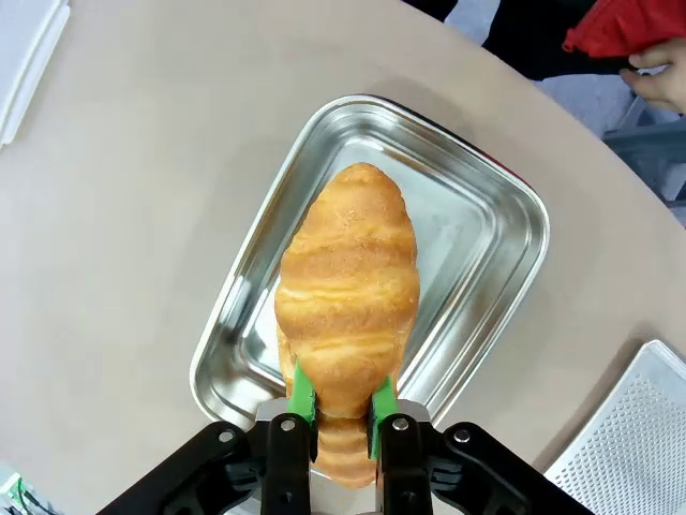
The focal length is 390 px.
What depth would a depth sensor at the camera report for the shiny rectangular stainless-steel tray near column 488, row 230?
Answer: 21.4 centimetres
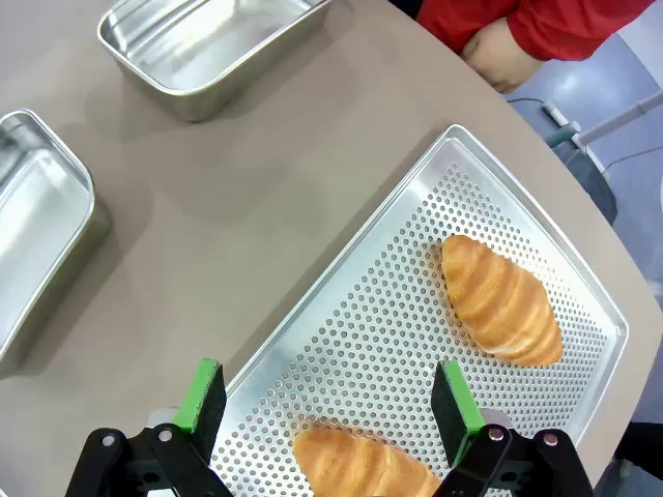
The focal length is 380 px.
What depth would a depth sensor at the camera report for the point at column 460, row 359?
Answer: 28.1 centimetres
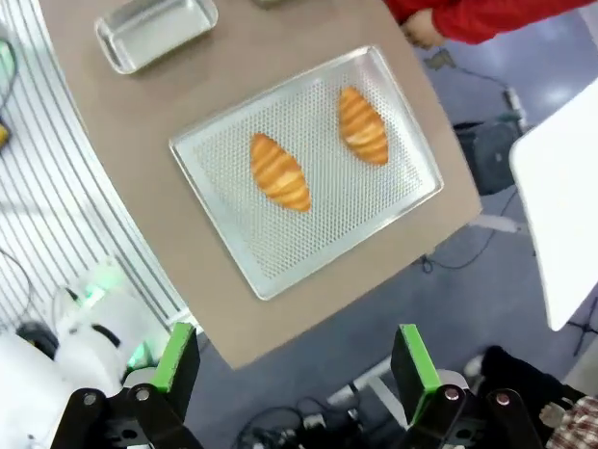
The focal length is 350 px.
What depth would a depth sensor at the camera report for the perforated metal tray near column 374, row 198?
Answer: 61.5 centimetres
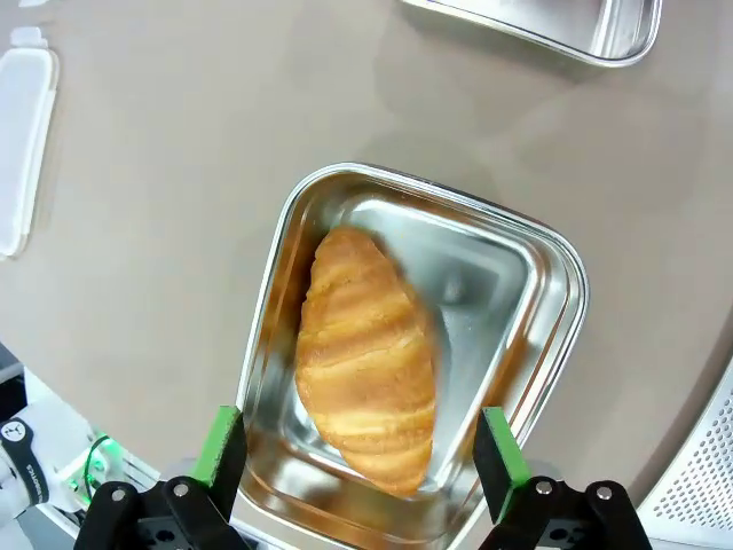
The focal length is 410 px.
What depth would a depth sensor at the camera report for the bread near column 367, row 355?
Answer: 18.0 centimetres
